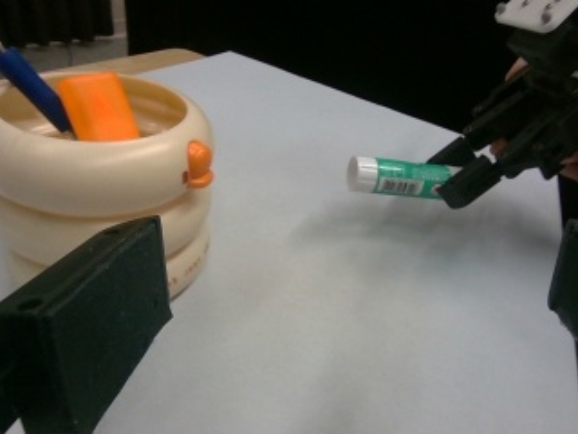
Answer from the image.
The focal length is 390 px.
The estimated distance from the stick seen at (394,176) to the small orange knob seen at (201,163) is 14 centimetres.
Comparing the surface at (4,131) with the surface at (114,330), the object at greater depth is the surface at (4,131).
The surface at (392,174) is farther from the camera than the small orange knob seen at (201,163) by 8 centimetres.
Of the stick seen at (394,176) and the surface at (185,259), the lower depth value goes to the surface at (185,259).
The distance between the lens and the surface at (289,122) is 45 centimetres.
